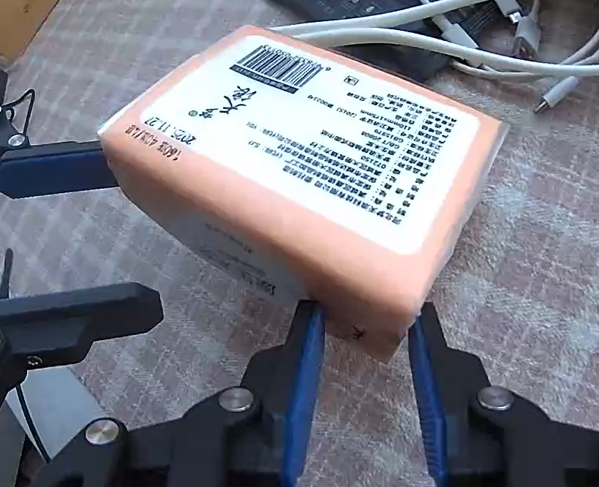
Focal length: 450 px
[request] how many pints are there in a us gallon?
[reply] there are 8 us pints in a us gallon.
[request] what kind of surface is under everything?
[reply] a checked cloth
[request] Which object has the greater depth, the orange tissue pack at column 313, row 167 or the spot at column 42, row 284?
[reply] spot at column 42, row 284
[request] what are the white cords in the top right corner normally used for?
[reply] cables like those are normally used for charging or connecting electronic devices.
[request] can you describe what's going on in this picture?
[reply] a robot gripper with black and blue fingers is at an orange and white plastic-wrapped pack with a barcode and printed text on it. the pack is above a checked cloth, and there are some white cables near the top right. parts of another black and blue gripper show on the left.
